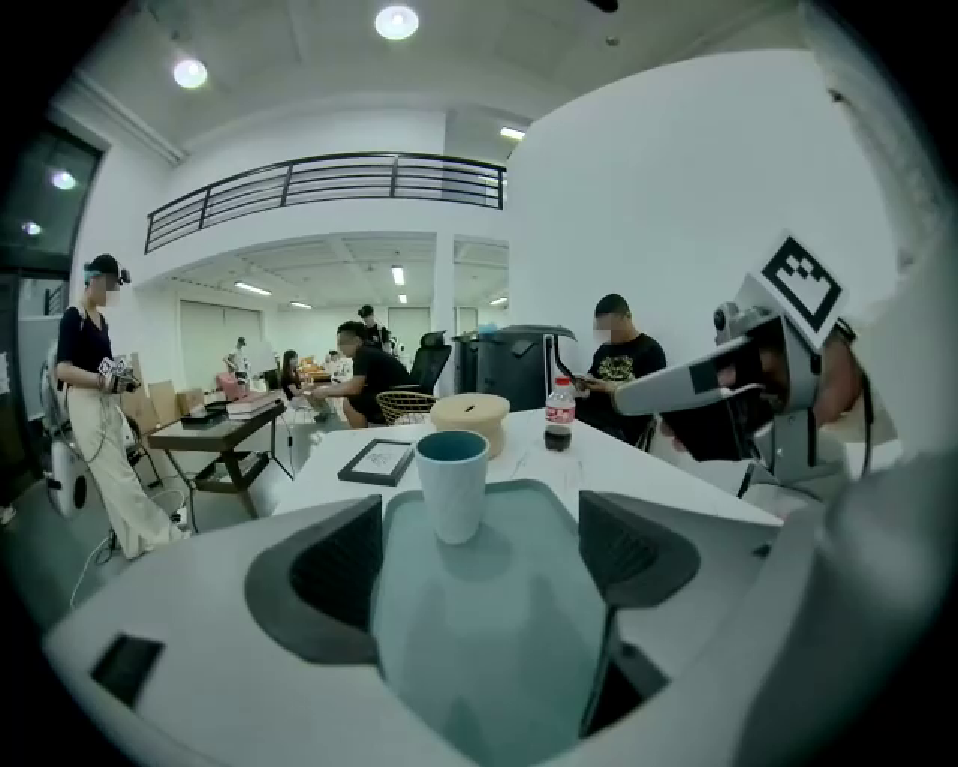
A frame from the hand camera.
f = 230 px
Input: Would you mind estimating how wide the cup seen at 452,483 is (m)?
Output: about 0.063 metres
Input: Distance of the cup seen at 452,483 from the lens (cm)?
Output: about 20.5 centimetres
